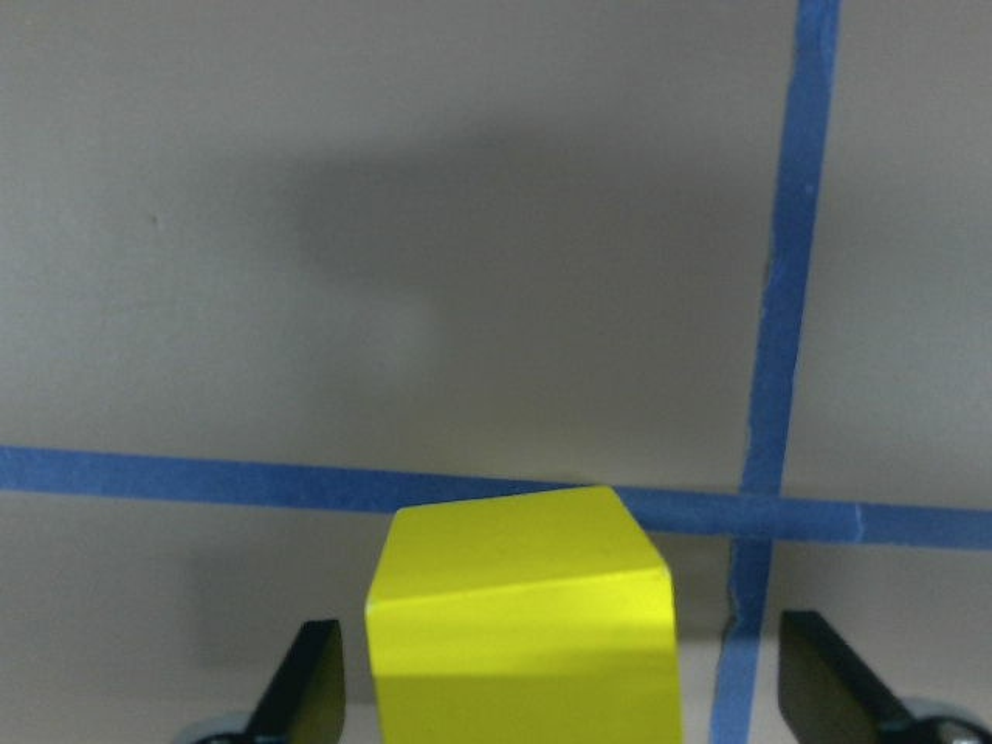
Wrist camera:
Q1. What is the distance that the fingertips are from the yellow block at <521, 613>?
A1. I estimate 0.051m.

